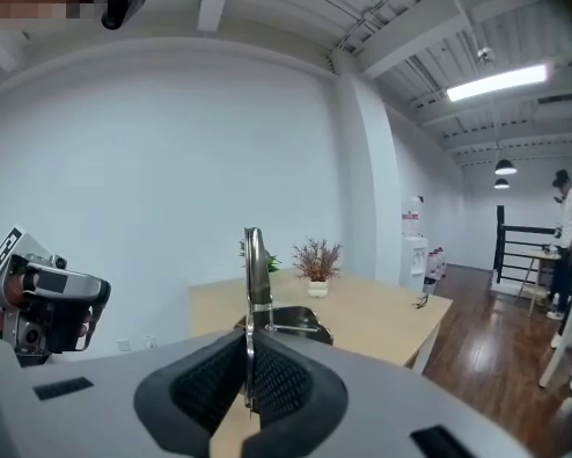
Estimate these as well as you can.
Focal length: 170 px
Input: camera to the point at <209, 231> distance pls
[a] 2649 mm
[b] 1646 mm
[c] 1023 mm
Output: c
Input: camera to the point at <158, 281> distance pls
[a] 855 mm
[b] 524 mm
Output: a
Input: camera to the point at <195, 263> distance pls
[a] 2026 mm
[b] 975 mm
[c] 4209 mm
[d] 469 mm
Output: b
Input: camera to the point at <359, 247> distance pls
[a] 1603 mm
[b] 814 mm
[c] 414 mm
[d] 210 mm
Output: a
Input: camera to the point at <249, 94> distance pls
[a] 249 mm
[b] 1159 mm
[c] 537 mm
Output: b
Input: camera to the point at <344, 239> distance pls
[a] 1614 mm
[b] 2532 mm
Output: a
